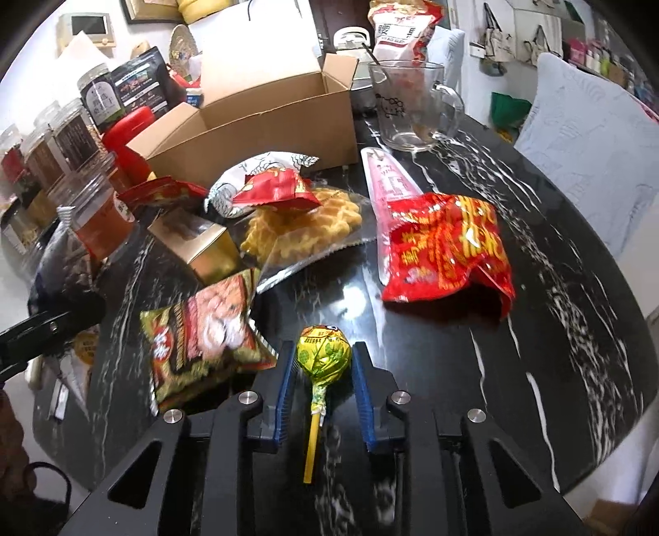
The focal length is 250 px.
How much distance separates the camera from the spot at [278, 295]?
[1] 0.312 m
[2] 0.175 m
2
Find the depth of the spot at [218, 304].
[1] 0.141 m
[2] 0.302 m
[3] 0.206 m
1
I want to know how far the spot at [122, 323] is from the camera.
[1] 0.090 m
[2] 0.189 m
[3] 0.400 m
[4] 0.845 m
2
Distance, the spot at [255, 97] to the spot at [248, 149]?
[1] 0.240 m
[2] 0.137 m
1
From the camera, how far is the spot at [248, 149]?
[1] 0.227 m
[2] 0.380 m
1
